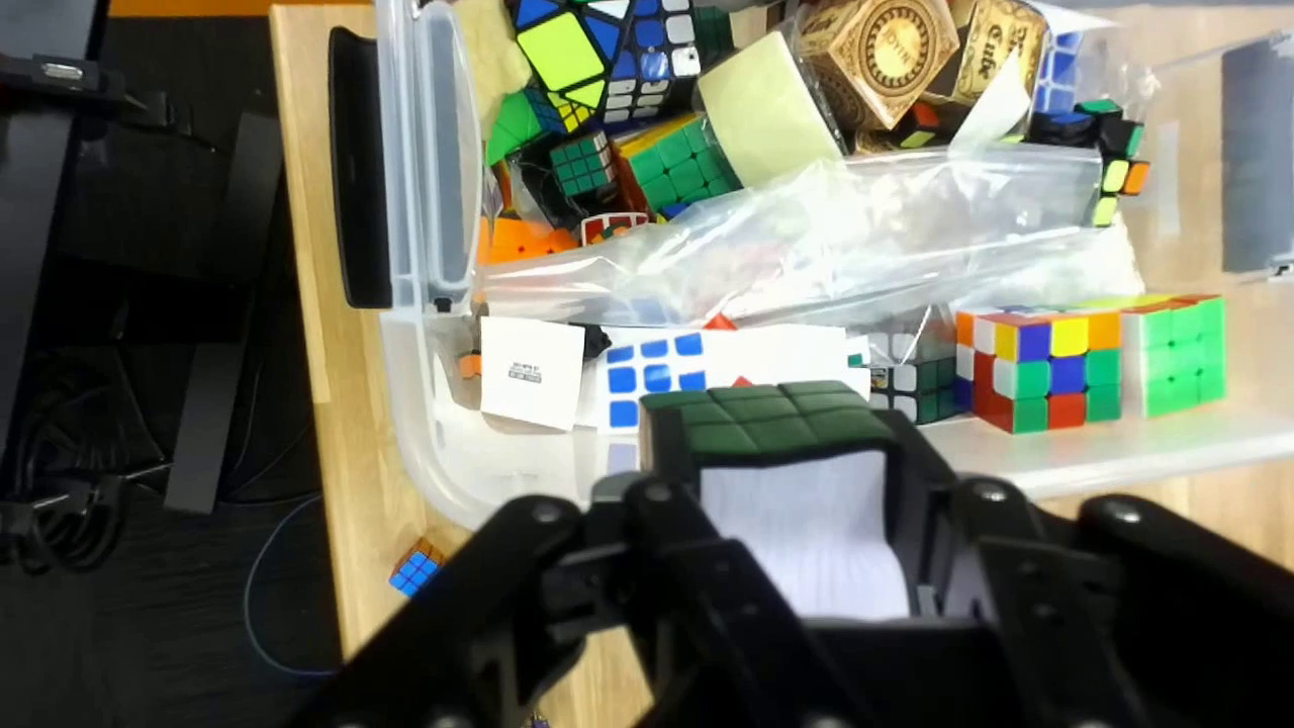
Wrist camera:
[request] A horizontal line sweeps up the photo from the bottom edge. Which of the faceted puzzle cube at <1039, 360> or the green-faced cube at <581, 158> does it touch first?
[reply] the faceted puzzle cube
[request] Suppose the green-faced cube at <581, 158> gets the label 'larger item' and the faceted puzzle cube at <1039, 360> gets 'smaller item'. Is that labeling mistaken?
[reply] yes
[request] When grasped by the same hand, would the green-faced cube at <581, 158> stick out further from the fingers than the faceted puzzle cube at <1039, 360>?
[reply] no
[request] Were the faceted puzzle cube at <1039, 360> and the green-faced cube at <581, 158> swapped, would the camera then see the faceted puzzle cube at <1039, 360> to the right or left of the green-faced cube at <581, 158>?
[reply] left
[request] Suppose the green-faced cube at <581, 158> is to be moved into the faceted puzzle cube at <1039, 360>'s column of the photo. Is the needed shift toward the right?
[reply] yes
